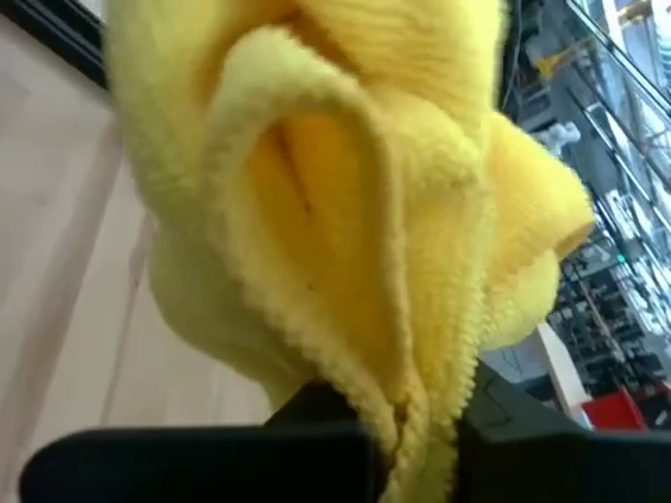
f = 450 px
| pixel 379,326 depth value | 77 millimetres |
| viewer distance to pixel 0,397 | 292 millimetres |
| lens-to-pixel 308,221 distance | 81 millimetres |
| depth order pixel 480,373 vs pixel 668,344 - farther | Pixel 668,344 |
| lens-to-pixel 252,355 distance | 88 millimetres |
